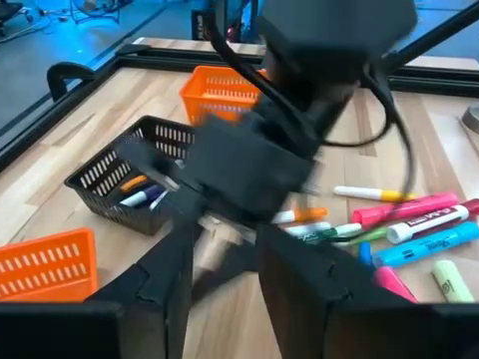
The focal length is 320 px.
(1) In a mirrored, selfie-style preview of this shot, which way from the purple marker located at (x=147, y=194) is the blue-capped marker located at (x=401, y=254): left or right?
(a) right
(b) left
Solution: (b)
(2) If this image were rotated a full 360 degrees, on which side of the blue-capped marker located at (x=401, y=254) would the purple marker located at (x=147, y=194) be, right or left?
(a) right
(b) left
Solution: (b)
